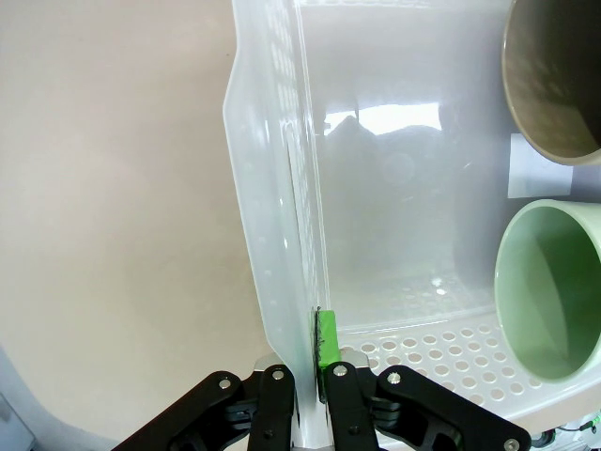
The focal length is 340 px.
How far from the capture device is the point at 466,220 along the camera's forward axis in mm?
196

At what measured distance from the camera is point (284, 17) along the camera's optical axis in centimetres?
15.1

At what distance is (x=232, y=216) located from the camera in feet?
0.630

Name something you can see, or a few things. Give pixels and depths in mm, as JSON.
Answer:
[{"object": "basket", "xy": [267, 188], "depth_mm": 91}]

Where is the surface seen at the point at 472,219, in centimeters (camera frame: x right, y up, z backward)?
(10.9, 0.7, -19.6)

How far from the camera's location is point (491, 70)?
16.3 centimetres

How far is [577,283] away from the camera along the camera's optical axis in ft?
0.552

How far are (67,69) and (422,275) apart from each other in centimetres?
26.6

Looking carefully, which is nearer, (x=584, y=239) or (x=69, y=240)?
(x=584, y=239)

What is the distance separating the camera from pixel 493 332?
19.7 centimetres

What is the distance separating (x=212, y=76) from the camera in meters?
0.162

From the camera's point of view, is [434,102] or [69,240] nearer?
[434,102]

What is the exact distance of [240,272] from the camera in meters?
0.206

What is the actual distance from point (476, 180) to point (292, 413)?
0.558 feet

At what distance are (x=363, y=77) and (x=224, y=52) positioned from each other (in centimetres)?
7.5

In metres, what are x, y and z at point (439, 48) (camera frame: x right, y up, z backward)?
(0.077, 0.101, -0.160)

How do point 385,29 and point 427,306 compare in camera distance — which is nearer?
point 385,29

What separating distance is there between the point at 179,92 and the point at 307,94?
69 millimetres
